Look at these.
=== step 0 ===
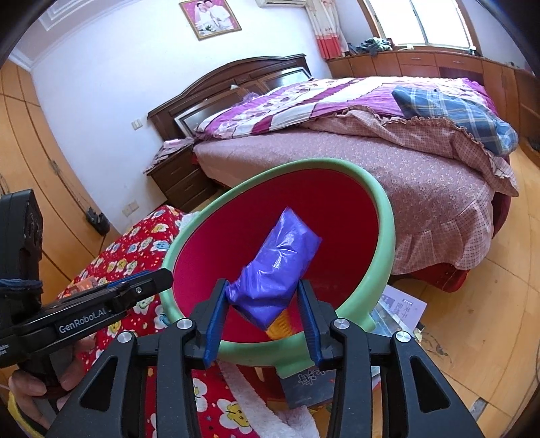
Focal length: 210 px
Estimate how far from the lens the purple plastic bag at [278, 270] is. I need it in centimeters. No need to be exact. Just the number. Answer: 11
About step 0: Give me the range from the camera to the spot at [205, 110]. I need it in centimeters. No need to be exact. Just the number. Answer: 172
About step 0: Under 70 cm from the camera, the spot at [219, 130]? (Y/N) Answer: N
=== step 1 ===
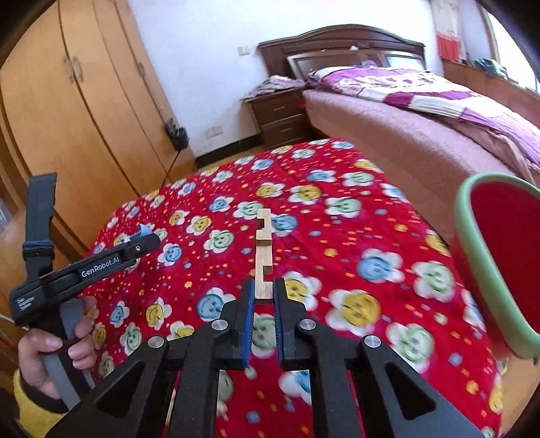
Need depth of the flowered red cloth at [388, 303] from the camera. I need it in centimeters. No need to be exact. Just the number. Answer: 13
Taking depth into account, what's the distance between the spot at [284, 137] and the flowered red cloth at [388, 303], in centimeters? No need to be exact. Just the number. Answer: 165
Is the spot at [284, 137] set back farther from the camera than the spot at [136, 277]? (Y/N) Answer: Y
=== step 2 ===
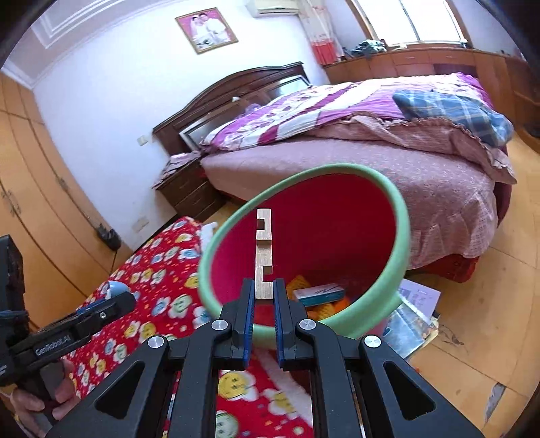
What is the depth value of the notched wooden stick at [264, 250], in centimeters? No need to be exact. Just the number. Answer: 14
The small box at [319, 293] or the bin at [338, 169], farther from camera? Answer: small box
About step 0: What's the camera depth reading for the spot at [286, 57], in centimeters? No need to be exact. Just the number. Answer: 196
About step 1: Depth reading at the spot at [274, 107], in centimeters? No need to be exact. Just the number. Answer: 140
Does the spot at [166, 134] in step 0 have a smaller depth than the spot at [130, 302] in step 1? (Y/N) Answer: N
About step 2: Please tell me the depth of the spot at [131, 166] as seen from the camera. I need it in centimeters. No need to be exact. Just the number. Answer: 164
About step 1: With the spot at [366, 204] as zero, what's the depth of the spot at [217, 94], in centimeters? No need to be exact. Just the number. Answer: 132
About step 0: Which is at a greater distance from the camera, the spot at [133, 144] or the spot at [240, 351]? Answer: spot at [133, 144]
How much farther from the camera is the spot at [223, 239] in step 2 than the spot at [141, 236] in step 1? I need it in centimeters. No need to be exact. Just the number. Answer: 10
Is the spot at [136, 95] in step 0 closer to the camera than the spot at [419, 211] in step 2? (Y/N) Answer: N
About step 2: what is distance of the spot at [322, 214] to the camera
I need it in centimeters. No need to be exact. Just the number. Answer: 32
